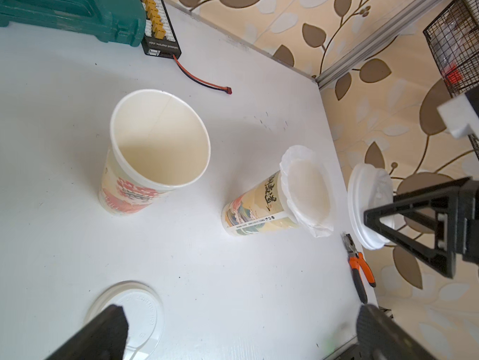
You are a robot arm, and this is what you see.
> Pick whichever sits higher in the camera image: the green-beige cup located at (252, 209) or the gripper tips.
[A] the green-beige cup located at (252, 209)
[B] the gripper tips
[A]
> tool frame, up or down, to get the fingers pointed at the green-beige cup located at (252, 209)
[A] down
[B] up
[A]
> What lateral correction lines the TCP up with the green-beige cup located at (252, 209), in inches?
right: 0.6 in
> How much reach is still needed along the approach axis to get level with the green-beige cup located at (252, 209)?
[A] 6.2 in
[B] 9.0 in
[B]
